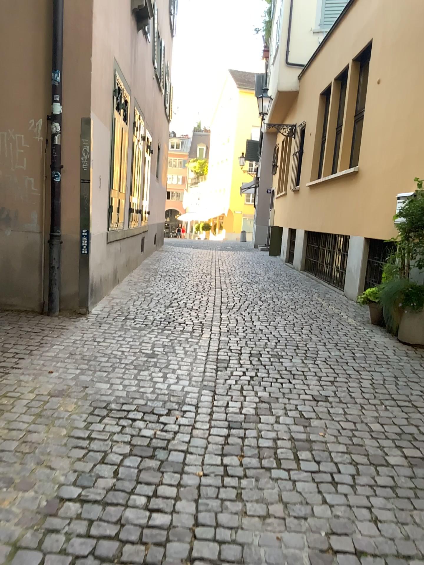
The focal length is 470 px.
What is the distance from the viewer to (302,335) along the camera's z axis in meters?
4.84

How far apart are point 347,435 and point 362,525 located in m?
0.83

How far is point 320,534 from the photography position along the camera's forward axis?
72.4 inches

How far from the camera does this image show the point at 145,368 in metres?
3.62

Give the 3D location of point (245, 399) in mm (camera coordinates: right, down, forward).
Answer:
(229, 831, 3178)

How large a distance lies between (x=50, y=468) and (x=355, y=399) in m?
2.05

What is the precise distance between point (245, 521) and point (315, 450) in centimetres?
75

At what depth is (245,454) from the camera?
2445mm

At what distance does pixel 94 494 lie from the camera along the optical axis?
2.00m

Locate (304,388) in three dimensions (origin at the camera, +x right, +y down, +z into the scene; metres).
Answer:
(0.68, 0.81, 3.42)

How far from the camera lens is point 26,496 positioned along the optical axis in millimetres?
1958

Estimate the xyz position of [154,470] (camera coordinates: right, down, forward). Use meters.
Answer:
(-0.27, 0.92, 2.24)

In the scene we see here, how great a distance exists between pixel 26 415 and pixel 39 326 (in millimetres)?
1885

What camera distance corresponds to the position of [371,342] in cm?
480

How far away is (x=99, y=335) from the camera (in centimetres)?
434

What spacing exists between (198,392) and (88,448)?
101 cm

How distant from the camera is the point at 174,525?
186cm
